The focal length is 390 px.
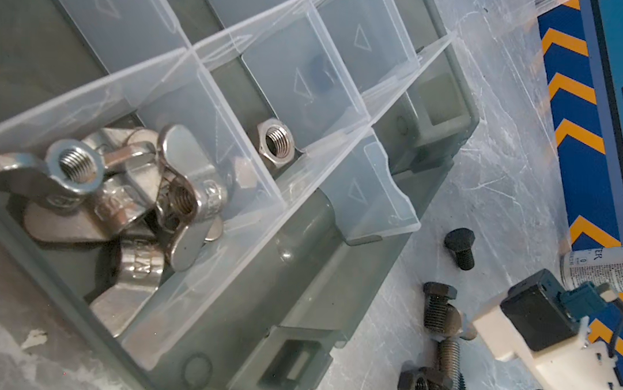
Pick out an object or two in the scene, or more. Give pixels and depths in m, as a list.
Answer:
- hex nut (276, 141): 0.217 m

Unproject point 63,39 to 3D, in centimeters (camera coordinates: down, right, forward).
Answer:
(-5.8, -10.1, 16.2)

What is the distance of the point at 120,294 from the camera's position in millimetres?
140

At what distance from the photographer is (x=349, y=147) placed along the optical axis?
0.606 ft

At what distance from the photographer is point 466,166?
40.5 centimetres

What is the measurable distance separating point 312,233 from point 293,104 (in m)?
0.071

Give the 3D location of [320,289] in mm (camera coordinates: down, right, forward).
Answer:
(53, 5, 227)

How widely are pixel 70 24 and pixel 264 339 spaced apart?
158mm

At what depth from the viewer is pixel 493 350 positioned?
223mm

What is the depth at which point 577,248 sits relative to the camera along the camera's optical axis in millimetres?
677

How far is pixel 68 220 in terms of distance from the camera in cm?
13.5

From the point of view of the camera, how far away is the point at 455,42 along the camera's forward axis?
1.449 ft

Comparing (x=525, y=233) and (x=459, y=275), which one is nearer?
(x=459, y=275)

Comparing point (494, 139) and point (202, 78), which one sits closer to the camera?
point (202, 78)

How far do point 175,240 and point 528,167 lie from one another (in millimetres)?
521

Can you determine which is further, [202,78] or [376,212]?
[376,212]

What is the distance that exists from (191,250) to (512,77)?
0.537m

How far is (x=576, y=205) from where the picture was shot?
0.688 meters
